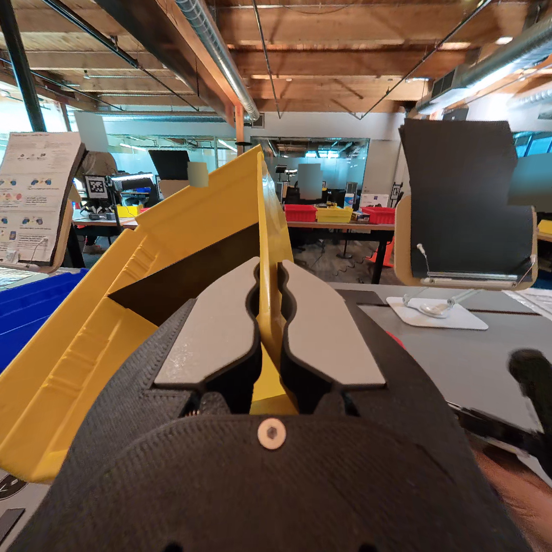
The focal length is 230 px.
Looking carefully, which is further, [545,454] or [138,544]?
[545,454]

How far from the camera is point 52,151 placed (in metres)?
0.729

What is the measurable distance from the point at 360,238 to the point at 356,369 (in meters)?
2.068

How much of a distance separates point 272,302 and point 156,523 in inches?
3.18

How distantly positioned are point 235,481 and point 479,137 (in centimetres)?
90.3

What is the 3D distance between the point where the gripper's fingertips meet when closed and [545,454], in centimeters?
31.0

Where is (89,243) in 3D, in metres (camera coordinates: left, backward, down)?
(2.037, -2.534, -0.351)

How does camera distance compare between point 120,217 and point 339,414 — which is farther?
point 120,217

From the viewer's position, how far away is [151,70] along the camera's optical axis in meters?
4.613

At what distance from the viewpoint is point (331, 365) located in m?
0.068

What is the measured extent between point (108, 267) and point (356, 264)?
3.402 m

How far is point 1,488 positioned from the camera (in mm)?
270

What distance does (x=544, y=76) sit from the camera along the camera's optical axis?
477.9cm

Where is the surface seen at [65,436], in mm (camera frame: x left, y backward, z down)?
(157, -172, 119)

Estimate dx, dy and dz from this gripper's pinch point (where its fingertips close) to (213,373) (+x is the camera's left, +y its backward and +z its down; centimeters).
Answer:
(1.6, 7.8, 3.7)

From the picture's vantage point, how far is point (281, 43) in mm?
3506

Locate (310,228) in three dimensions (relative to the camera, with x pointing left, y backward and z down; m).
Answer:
(-0.306, -2.083, -0.425)

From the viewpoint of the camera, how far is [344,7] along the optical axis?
10.767 feet

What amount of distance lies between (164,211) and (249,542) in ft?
1.159

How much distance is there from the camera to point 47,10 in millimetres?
3537

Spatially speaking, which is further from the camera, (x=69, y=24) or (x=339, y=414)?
(x=69, y=24)

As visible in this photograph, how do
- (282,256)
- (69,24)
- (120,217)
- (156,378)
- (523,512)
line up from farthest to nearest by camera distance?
(69,24) → (120,217) → (523,512) → (282,256) → (156,378)

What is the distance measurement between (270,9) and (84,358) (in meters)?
5.013

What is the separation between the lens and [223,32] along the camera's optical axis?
11.540ft

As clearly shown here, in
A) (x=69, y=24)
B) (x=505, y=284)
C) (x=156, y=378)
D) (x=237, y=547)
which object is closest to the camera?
(x=237, y=547)

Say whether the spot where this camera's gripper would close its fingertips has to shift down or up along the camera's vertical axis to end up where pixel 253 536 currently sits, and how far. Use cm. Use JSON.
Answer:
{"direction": "down", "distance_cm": 5.2}

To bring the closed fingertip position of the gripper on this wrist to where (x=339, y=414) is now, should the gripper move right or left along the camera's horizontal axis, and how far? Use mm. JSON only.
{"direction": "right", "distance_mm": 17}
